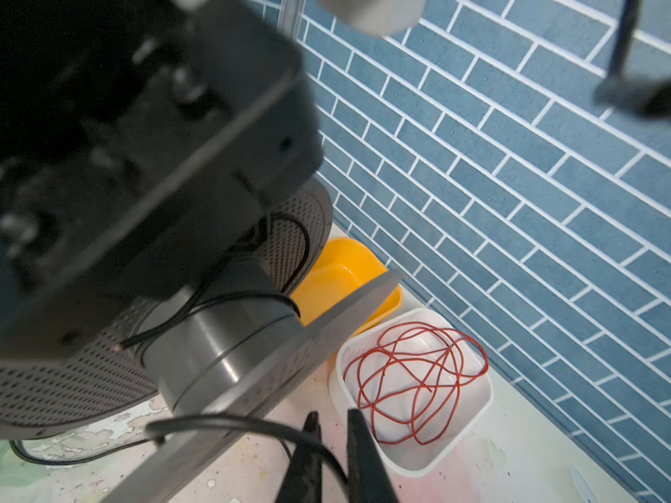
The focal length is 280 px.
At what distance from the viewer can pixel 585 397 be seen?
0.50 metres

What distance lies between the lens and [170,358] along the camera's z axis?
12.9cm

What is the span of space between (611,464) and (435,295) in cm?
40.9

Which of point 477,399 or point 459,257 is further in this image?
point 459,257

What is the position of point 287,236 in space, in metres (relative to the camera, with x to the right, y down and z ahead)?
(-0.028, -0.007, 0.164)

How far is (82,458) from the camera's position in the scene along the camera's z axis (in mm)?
255

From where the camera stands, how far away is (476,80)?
0.46 m

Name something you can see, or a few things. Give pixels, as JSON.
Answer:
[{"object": "cable", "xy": [225, 424]}]

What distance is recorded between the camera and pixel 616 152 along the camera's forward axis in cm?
39.0

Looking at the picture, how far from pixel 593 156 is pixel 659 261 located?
0.529 feet

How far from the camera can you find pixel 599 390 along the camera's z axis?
0.48m

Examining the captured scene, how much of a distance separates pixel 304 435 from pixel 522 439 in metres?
0.56

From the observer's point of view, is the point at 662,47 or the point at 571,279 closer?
the point at 662,47

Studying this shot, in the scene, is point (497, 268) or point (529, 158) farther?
point (497, 268)

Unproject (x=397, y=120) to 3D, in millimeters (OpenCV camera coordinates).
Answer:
(119, -233, 553)

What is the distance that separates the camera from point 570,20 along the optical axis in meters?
0.38

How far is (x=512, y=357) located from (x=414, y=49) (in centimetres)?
56.3

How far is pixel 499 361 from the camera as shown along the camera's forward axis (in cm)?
57.6
